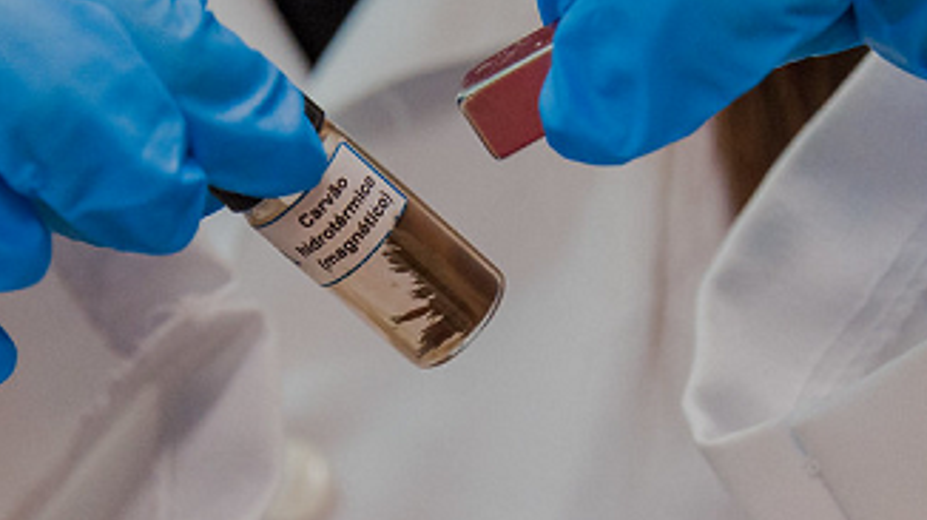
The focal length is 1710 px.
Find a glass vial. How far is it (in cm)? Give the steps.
Pixel: (382, 251)
Edges: (217, 194), (476, 331)
Span in the image = √((476 - 217)² + (331 - 194)²) = 293 px
True span ≈ 4.6 cm
Depth = focal length · true span / span in the image = 1710 · 4.6 / 293 = 26.8 cm
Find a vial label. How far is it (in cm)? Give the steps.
Pixel: (339, 220)
Edges: (294, 262), (382, 174)
Span in the image = √((382 - 294)² + (262 - 174)²) = 124 px
True span ≈ 1.9 cm
Depth = focal length · true span / span in the image = 1710 · 1.9 / 124 = 26.2 cm
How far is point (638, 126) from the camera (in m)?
0.253
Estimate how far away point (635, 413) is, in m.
0.340
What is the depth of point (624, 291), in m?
0.341
